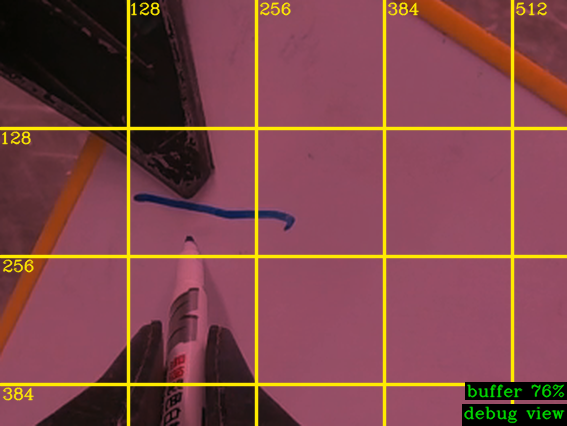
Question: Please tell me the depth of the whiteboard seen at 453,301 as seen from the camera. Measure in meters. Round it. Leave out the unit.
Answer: 0.20

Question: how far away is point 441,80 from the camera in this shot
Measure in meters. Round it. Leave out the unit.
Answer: 0.18

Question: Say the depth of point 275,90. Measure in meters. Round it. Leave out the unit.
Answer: 0.19

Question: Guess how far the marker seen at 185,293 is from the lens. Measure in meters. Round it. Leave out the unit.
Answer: 0.16

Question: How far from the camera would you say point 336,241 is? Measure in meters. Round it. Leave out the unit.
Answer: 0.20

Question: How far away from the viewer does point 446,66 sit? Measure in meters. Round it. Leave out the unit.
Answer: 0.18

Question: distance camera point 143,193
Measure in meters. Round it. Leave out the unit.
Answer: 0.20

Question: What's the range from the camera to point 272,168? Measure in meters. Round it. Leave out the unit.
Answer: 0.19

